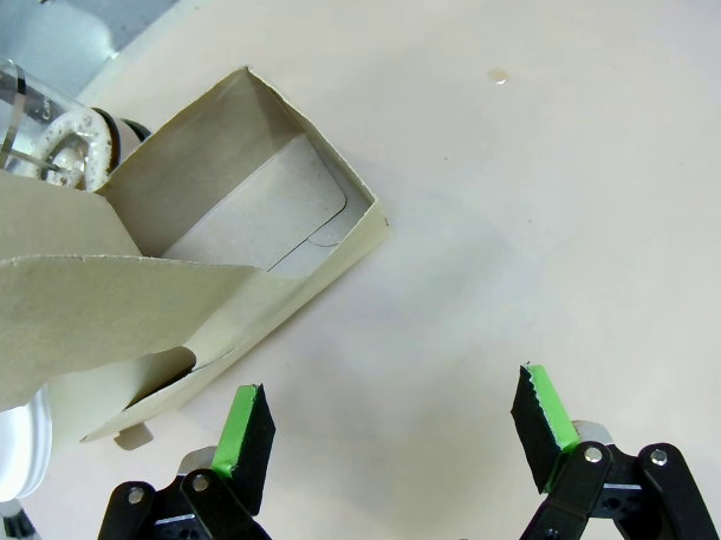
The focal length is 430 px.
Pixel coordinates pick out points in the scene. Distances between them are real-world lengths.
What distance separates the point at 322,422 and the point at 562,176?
204 mm

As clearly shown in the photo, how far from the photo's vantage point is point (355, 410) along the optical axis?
240 mm

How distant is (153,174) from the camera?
190 millimetres

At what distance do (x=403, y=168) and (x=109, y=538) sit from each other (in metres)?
0.228

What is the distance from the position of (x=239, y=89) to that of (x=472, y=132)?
0.137 meters

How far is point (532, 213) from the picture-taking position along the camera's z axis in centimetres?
23.3

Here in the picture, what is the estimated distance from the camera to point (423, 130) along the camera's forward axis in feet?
0.811

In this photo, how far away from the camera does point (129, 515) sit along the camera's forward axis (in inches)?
3.00

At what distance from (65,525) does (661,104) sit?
0.584 m

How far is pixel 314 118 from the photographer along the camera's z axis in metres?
0.259

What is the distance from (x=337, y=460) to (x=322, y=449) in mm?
11

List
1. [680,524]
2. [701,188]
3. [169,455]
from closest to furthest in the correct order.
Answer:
1. [680,524]
2. [701,188]
3. [169,455]

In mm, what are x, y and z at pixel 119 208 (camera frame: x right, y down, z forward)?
(-123, -32, 195)

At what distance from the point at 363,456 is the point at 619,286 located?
0.598ft

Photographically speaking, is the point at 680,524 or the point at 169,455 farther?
the point at 169,455

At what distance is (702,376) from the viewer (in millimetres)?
204

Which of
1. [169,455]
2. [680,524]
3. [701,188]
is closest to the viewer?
[680,524]

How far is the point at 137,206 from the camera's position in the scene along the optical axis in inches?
8.02

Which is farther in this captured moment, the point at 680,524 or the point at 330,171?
the point at 330,171

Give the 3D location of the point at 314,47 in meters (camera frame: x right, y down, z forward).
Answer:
(-0.031, -0.151, 0.264)

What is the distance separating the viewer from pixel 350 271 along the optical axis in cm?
24.8

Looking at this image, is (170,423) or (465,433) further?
(170,423)

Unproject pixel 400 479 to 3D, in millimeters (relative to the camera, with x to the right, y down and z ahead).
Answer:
(23, 123, 232)
